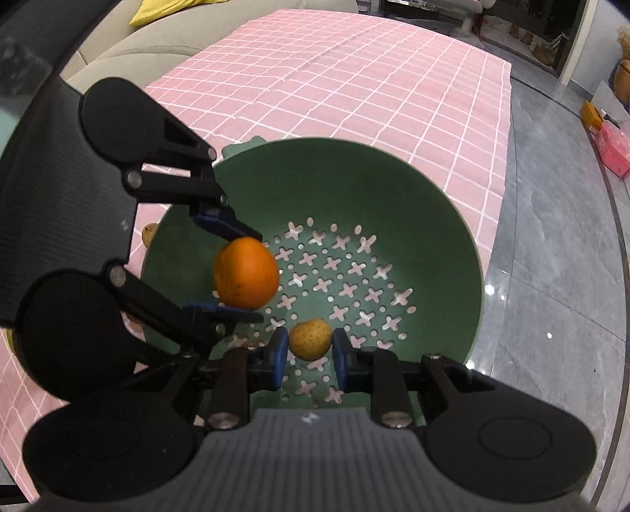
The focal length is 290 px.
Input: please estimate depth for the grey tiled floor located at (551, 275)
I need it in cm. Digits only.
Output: 66.9
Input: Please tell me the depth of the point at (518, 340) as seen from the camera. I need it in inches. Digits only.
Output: 23.5
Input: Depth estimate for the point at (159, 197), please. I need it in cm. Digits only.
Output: 11.3
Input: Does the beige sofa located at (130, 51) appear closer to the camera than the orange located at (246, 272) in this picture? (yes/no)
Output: no
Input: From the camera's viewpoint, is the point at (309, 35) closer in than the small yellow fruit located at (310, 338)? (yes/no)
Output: no
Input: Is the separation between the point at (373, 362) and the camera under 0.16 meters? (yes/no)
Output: yes
